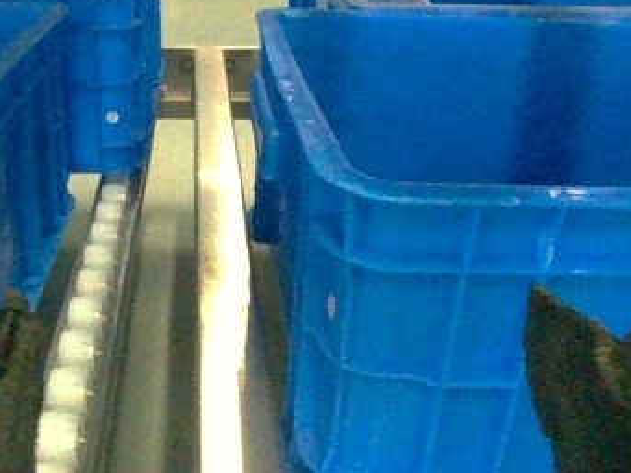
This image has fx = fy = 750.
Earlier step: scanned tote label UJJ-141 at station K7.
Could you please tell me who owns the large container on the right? I can't tell from the photo.
Is the box at column 504, row 318 to the gripper's left or to its right? Right.
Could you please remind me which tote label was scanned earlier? UJJ-141
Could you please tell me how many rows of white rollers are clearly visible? One row
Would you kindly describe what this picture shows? Blue plastic crates sit on a rack with a bright metal rail and a line of white rollers, with dark gripper parts at the lower edges.
